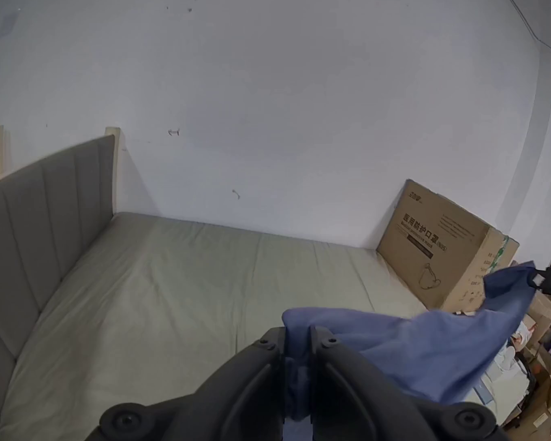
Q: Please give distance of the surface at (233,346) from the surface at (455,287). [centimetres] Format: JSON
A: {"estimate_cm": 95.4}
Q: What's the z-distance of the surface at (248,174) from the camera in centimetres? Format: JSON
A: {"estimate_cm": 104.4}
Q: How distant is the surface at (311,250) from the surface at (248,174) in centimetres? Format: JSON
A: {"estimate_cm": 48.0}
